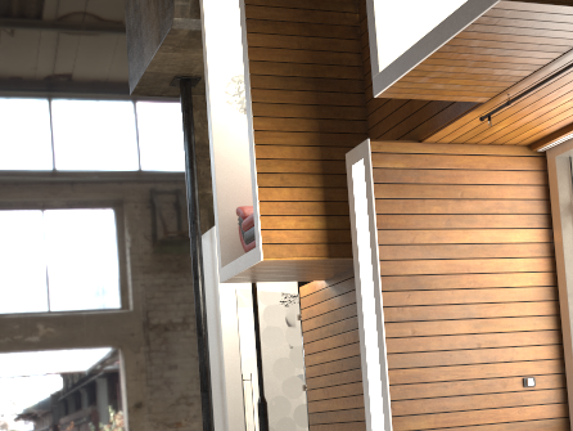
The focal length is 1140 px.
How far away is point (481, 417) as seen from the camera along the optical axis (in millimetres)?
9746

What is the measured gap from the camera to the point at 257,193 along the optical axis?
35.4ft

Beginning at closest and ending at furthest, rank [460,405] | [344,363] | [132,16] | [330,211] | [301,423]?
1. [460,405]
2. [330,211]
3. [344,363]
4. [301,423]
5. [132,16]

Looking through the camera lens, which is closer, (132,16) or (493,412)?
(493,412)

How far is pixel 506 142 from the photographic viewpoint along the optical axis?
1023 cm

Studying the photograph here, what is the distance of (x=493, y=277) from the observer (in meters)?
10.0

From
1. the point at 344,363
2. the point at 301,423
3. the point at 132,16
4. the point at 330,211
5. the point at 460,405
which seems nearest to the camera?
the point at 460,405

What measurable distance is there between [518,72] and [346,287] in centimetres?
421

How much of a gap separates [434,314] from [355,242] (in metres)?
1.01

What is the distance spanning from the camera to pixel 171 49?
536 inches

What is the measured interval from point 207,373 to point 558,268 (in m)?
5.40

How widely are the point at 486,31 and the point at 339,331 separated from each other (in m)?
5.38

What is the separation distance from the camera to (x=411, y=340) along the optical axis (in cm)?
969

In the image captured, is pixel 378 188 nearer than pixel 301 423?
Yes

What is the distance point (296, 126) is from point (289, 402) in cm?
424

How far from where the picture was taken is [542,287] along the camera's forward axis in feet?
33.4

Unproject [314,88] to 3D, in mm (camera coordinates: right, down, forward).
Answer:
(278, -1211, 11165)

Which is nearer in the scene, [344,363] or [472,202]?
[472,202]

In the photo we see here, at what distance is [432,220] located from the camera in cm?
997

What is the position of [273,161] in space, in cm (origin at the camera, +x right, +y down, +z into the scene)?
(-12, -50, 1090)

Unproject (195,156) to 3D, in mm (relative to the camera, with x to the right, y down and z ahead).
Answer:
(-1110, -721, 14628)

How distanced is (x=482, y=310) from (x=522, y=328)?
0.42 meters

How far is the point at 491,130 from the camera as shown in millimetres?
9785
